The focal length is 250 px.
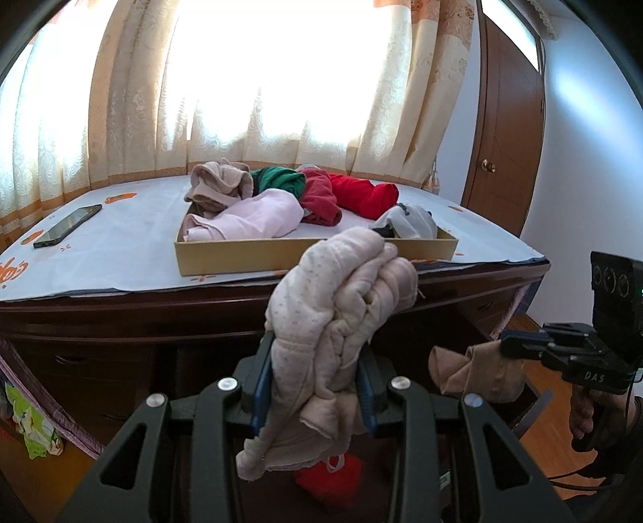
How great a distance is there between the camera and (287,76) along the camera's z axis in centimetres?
49.6

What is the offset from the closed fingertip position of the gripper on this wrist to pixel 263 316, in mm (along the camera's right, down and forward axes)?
(-43, -3, 67)

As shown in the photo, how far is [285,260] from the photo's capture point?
0.203 metres

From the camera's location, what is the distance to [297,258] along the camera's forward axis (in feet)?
0.676

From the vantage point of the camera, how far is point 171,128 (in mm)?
478

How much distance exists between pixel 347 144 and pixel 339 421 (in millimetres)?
747

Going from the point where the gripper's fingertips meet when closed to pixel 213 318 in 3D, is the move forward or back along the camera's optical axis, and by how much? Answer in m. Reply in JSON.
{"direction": "forward", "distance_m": 0.053}

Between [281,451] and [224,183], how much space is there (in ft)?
0.822

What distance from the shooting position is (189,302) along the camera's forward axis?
0.556 feet

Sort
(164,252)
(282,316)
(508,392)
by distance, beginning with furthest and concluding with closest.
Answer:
(164,252) > (508,392) > (282,316)

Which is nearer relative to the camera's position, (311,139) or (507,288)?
(507,288)

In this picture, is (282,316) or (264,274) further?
(264,274)

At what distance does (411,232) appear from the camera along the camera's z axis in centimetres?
25.5

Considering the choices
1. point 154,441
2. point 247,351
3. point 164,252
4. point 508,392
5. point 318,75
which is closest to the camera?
point 154,441

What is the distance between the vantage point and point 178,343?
0.613 ft

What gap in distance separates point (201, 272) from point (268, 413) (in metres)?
0.138

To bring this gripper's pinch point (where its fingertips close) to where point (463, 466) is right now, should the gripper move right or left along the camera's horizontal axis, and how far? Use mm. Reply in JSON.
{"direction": "right", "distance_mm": 43}

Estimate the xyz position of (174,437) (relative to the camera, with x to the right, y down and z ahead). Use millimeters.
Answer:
(-48, 54, 60)

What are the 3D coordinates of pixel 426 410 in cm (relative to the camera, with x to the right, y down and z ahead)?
(3.4, 4.2, 6.4)

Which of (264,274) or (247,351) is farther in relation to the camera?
(247,351)

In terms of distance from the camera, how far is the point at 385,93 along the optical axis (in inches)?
22.84

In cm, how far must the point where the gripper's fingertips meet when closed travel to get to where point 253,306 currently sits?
7.8

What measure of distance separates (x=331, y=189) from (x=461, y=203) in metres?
0.979

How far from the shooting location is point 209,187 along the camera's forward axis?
9.46 inches

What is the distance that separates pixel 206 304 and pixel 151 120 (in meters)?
0.618

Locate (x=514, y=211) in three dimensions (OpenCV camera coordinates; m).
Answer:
(1.217, -0.407, 1.128)

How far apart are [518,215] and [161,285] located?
5.853 ft
